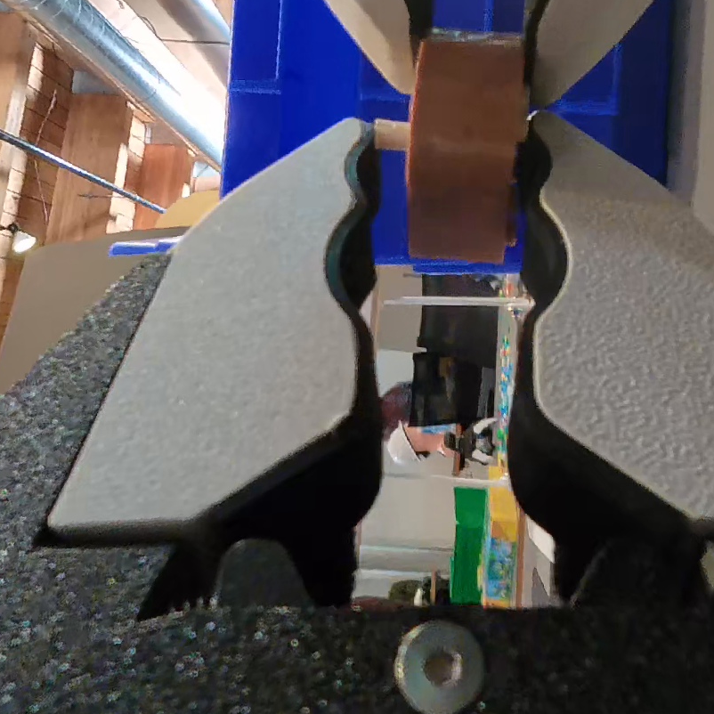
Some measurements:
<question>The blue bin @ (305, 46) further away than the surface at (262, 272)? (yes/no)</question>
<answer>yes</answer>
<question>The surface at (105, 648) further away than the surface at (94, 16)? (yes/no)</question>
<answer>no</answer>
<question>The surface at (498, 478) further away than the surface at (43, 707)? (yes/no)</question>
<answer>yes</answer>
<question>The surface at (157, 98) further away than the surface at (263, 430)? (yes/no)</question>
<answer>yes</answer>
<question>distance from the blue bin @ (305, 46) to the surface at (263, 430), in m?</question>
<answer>0.22 meters</answer>
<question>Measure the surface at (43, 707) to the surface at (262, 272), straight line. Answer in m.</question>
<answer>0.05 meters</answer>
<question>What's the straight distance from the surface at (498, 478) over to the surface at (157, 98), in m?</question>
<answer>3.38 meters</answer>
